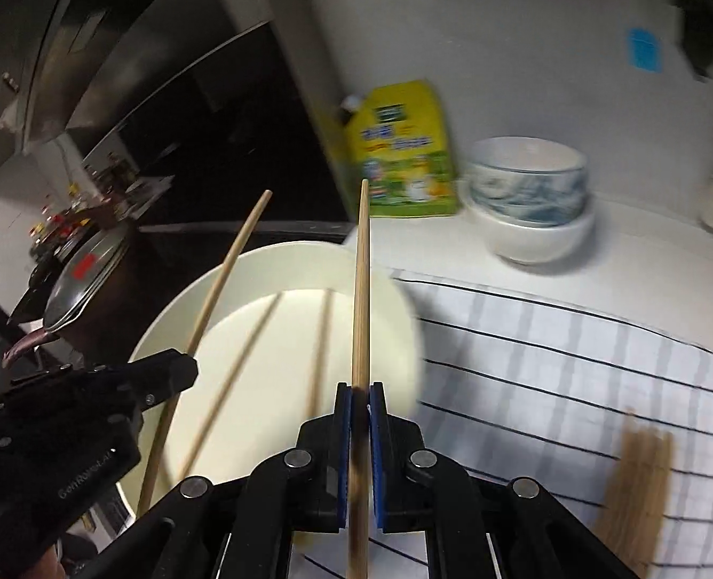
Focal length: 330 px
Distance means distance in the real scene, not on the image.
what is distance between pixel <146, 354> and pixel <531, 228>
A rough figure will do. The Euclidean distance from pixel <146, 354> to pixel <531, 228> measures 395 millimeters.
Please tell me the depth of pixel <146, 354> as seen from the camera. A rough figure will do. The z-distance from the camera to pixel <146, 354> is 294 millimeters.
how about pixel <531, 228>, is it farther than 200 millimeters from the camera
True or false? True
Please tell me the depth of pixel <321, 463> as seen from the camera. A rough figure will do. From the viewpoint of this photo, pixel <321, 463> is 75 millimeters away.
